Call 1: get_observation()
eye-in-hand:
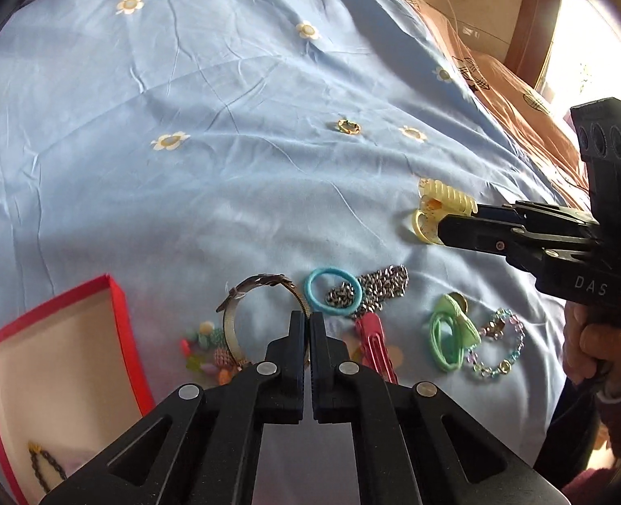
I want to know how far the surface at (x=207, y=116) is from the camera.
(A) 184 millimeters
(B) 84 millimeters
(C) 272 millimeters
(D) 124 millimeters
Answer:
C
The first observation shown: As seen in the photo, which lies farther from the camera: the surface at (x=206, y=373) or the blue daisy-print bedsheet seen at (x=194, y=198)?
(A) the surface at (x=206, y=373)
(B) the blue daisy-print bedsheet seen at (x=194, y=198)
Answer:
B
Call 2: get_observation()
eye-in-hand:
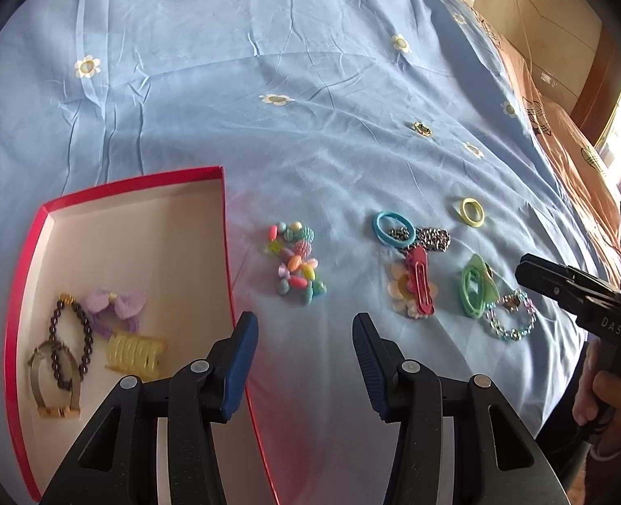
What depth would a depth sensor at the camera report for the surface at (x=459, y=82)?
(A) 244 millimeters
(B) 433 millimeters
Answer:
B
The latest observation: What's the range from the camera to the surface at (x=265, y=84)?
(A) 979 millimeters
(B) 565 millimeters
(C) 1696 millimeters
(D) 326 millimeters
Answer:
D
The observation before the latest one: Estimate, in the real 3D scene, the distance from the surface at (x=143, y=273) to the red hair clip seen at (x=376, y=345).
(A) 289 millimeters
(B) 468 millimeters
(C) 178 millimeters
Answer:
C
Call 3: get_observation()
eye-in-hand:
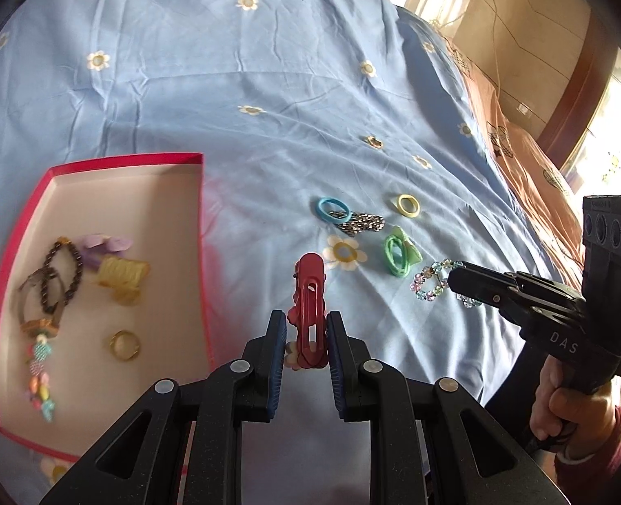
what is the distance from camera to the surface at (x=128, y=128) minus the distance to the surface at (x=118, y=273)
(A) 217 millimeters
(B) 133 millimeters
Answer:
B
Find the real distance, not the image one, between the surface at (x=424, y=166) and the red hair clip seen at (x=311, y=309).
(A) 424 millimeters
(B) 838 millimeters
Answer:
A
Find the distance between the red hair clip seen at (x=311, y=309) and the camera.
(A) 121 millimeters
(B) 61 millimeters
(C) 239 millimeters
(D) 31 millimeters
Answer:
A
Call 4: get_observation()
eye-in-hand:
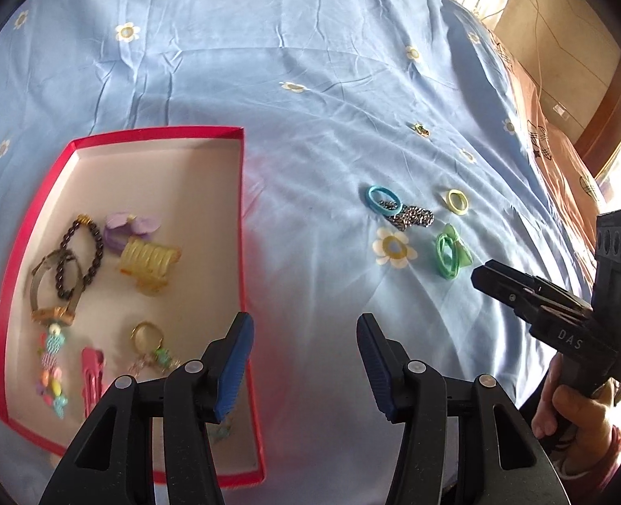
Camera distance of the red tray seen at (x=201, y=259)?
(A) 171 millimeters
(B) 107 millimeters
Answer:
A
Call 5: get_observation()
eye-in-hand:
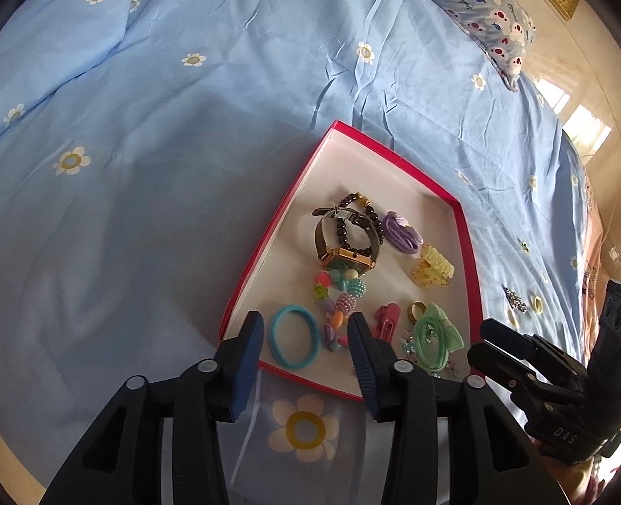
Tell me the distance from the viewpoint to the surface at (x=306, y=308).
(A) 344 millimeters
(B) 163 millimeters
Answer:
B
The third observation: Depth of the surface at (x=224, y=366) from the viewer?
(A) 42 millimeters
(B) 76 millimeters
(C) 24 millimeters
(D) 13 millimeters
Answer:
B
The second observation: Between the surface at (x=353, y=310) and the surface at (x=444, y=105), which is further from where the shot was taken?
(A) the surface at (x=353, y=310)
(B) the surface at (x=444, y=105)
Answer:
B
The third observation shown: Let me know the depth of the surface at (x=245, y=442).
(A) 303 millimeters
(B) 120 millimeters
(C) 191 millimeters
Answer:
B
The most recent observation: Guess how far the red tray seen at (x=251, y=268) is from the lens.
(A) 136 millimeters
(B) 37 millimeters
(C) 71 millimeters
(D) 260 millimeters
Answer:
A
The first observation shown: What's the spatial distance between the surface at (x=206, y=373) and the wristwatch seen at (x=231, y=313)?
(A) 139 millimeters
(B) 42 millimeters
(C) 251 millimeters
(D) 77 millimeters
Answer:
B
